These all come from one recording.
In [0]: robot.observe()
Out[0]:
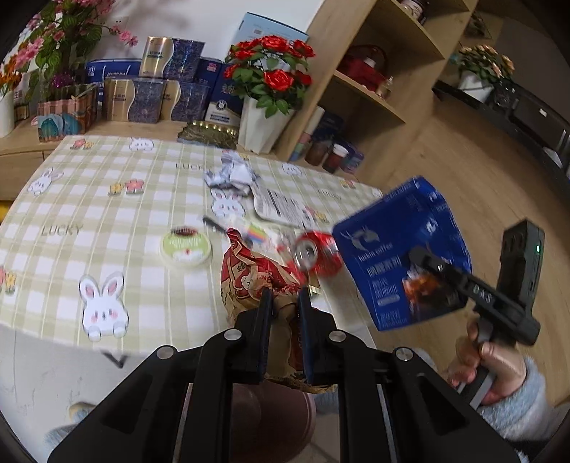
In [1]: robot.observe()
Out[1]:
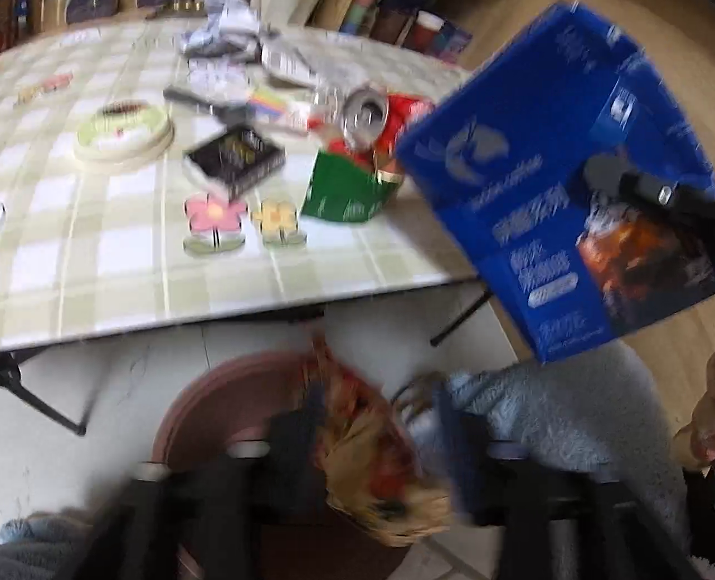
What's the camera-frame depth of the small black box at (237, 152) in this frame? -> 0.215 m
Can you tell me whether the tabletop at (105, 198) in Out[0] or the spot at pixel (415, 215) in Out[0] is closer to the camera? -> the spot at pixel (415, 215) in Out[0]
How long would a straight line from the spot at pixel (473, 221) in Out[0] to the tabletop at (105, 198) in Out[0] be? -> 1.074 m
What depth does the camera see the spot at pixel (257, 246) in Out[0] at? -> 0.395 m
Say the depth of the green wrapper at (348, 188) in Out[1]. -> 0.210 m
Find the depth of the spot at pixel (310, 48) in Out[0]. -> 0.490 m
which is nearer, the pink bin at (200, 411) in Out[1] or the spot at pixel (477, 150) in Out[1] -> the spot at pixel (477, 150) in Out[1]
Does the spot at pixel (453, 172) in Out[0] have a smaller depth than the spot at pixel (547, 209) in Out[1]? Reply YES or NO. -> NO
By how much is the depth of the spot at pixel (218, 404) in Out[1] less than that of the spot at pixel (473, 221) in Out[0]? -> 0.277 m
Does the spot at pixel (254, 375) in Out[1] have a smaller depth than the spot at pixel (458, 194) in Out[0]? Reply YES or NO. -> YES
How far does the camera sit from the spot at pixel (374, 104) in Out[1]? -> 0.246 m
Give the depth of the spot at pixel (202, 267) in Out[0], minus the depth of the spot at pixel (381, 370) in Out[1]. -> -0.421 m
